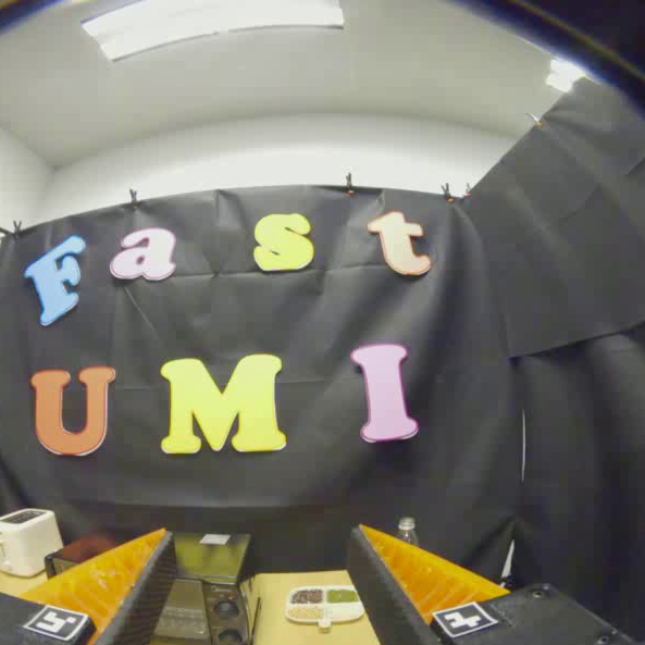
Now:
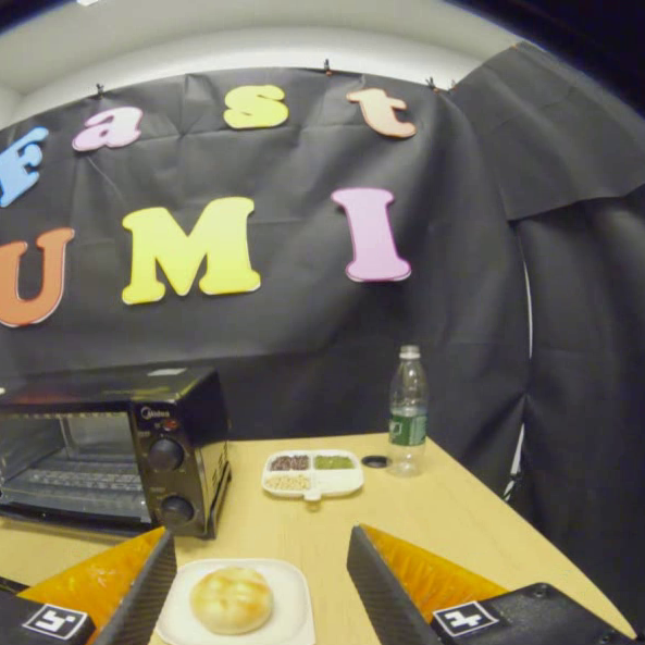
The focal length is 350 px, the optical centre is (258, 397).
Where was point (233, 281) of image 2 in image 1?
[262, 440]
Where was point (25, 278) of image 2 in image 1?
[69, 411]
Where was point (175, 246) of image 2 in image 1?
[210, 402]
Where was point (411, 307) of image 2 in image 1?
[417, 454]
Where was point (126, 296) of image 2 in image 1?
[165, 446]
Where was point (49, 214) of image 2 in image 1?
[90, 345]
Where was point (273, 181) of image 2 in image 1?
[299, 335]
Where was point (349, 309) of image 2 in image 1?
[362, 466]
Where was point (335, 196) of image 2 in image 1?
[354, 354]
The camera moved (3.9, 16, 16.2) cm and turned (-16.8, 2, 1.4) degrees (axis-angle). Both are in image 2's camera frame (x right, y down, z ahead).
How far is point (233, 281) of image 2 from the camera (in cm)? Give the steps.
Match in image 1: (262, 440)
Lens distortion: too large to triangulate
Depth ≈ 80.2 cm
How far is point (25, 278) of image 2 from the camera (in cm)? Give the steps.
Match in image 1: (69, 411)
Lens distortion: too large to triangulate
Depth ≈ 78.2 cm
